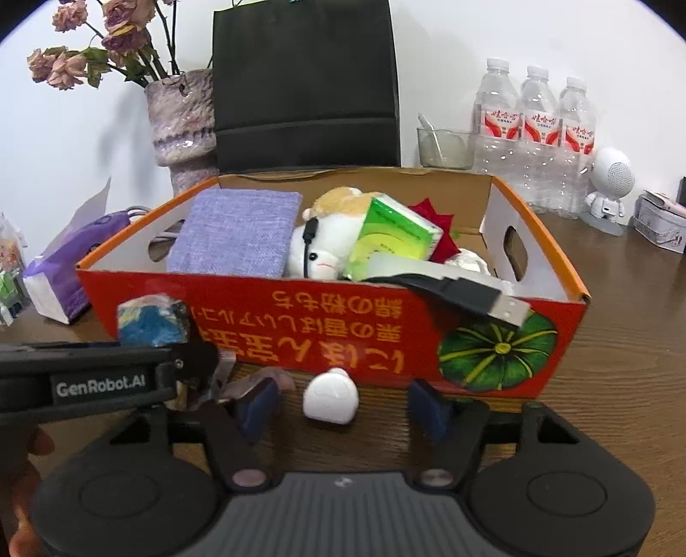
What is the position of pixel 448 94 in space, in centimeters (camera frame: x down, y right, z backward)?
(-32.4, 15.8, -38.2)

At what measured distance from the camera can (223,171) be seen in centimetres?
41.6

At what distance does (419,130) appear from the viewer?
394mm

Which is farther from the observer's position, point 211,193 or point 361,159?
point 361,159

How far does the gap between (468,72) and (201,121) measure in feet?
1.349

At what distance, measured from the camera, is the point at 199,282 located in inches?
5.99

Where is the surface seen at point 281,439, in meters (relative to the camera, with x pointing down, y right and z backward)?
(0.067, -0.032, -0.154)

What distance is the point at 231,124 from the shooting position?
0.374 m

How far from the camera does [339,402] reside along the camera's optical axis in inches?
6.14

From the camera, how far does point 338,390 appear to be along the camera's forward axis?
0.524ft

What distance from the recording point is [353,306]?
0.462 feet

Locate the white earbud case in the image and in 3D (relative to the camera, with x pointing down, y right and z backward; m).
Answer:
(330,396), at (0.044, -0.006, -0.158)

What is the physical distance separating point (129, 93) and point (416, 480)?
81.5 cm

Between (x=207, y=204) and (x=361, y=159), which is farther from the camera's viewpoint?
(x=361, y=159)

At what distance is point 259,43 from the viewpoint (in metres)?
0.303

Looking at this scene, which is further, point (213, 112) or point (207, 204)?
point (213, 112)

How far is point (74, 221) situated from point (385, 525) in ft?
1.186

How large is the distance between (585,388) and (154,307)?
267 mm
